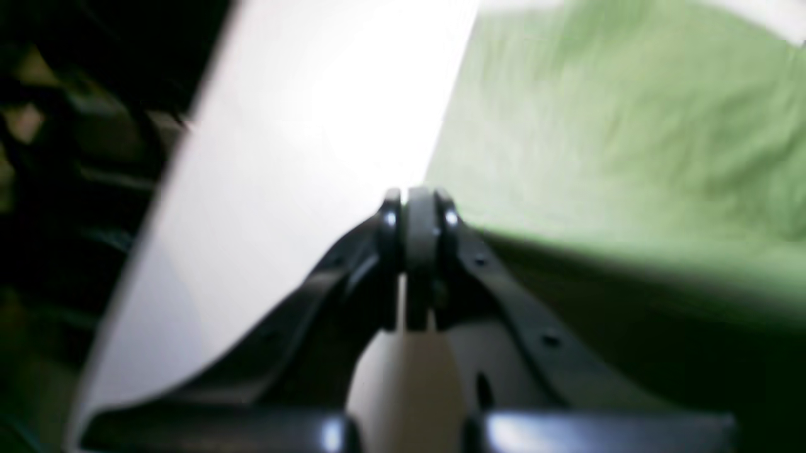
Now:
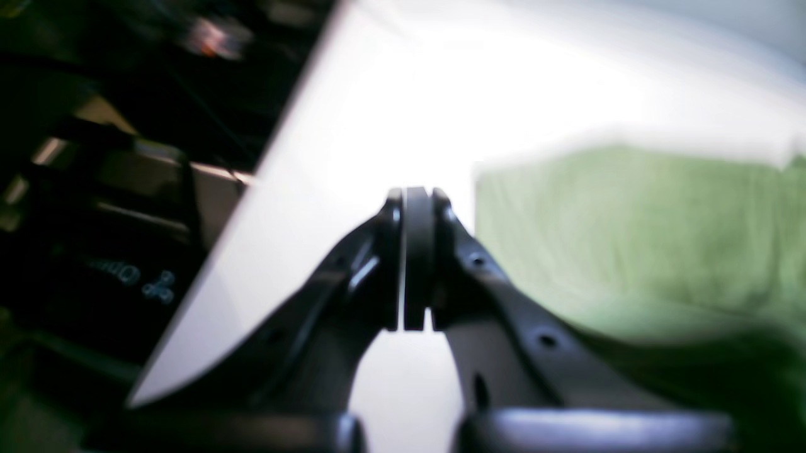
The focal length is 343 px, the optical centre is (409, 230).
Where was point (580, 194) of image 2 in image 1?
[589, 89]
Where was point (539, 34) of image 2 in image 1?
out of view
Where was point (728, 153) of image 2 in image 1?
[791, 18]
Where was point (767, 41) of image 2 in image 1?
out of view
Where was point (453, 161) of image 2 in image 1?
[430, 64]
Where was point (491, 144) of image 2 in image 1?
[478, 37]
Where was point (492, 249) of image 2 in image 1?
[477, 168]
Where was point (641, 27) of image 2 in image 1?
out of view
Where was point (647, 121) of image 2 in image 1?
out of view
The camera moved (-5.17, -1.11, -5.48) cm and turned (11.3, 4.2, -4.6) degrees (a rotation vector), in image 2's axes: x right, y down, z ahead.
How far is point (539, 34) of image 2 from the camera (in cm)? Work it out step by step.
Match in image 1: out of view, so can't triangulate
Depth by eye ~ 61.6 cm
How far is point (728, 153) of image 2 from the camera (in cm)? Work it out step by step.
Match in image 1: (791, 18)
Lens distortion: too large to triangulate
Depth by eye ~ 47.1 cm
